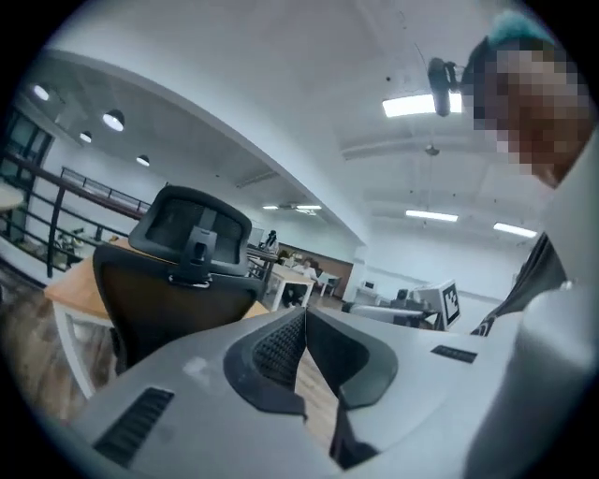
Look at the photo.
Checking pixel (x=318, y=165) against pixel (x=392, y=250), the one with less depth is pixel (x=318, y=165).
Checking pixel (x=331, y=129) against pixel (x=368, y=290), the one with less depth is pixel (x=331, y=129).
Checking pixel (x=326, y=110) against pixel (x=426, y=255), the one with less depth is pixel (x=326, y=110).
